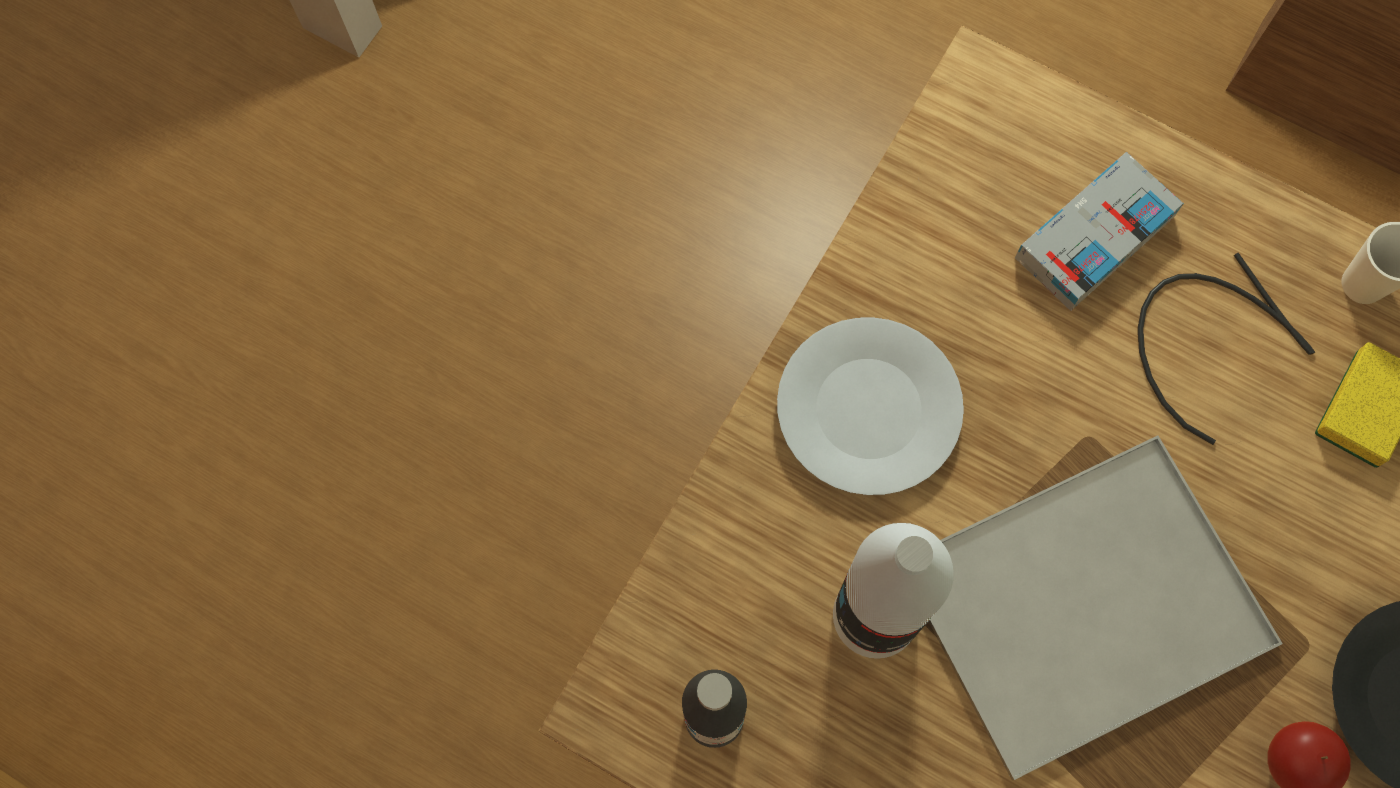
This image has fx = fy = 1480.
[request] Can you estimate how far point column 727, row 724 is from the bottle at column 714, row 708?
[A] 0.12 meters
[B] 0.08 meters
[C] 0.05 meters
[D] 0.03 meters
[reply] [B] 0.08 meters
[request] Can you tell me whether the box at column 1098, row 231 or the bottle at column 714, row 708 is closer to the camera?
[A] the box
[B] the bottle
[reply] [B] the bottle
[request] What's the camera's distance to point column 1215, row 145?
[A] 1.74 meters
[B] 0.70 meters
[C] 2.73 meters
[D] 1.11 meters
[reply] [C] 2.73 meters
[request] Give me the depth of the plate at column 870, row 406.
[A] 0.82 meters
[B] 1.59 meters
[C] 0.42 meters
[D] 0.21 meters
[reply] [B] 1.59 meters
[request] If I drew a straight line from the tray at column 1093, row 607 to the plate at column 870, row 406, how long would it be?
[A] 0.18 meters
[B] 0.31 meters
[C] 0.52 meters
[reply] [B] 0.31 meters
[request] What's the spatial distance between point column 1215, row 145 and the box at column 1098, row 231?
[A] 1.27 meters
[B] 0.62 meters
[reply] [A] 1.27 meters
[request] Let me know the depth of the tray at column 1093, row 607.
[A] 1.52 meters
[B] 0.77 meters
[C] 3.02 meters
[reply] [A] 1.52 meters
